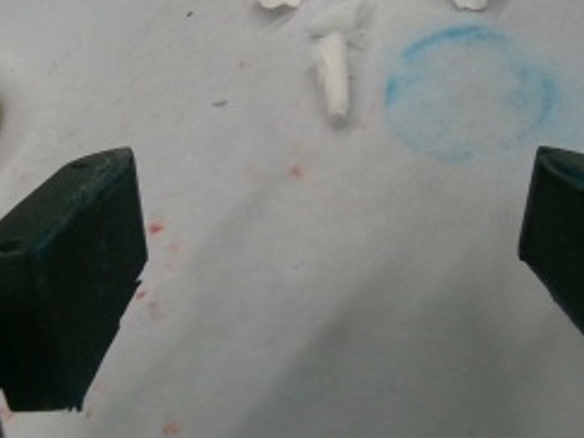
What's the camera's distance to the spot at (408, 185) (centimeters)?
I'd say 13.6cm.

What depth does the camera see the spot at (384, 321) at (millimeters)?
The camera is 121mm from the spot at (384, 321).

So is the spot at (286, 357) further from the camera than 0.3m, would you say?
no

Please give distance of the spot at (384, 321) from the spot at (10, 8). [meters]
Around 0.246m.

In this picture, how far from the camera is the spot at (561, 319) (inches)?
It's 4.3in away.

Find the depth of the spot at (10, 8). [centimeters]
I'd say 25.7cm.

